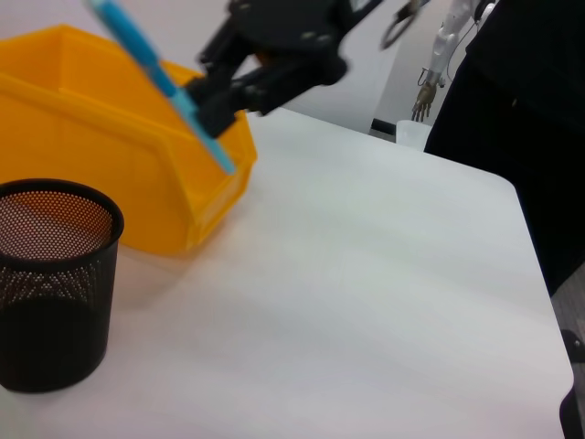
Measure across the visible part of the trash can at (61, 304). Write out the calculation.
True size ≈ 12.7 cm
Endpoints: (61, 181), (61, 388)
Size in pixels = 388 − 181 = 207 px
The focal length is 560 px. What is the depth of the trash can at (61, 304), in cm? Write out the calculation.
Depth = focal length × true size / size in pixels = 560 × 12.7 / 207 = 34.4 cm
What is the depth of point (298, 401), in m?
0.384
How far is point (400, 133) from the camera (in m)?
2.277
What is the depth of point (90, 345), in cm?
34.5
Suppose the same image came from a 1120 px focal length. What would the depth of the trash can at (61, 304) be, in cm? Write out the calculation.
Depth = focal length × true size / size in pixels = 1120 × 12.7 / 207 = 68.7 cm
